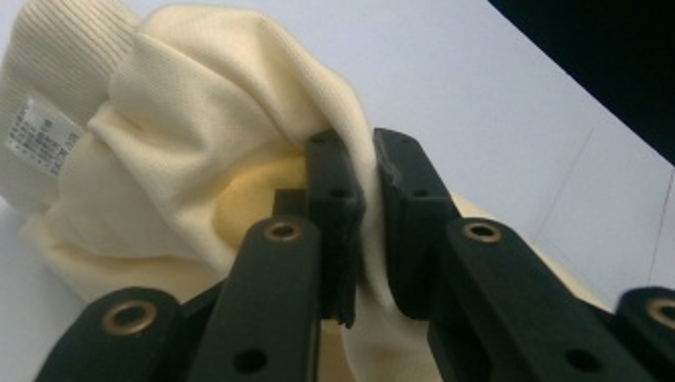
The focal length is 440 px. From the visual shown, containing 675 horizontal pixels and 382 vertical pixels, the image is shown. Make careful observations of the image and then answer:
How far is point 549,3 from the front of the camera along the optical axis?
0.83 meters

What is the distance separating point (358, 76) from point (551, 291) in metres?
0.27

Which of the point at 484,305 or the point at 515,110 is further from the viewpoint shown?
the point at 515,110

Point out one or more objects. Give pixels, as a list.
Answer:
- small label (43, 126)

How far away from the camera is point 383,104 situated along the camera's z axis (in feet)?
1.03

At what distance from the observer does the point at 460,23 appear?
17.18 inches

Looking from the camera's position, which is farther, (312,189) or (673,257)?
(673,257)

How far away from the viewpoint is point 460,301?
74mm

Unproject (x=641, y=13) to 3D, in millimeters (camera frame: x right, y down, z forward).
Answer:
(514, -300, 766)

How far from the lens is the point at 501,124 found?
0.37 m

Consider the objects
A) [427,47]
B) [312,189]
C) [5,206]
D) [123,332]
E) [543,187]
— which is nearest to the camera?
[123,332]

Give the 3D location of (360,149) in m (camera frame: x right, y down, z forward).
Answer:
(0.006, -0.010, 0.107)

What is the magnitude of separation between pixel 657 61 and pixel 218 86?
3.013 feet

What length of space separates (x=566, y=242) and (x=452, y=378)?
279 mm

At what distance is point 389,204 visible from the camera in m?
0.10

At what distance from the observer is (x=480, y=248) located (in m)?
0.08

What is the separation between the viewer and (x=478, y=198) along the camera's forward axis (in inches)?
11.97

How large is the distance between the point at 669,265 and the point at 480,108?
0.660 feet
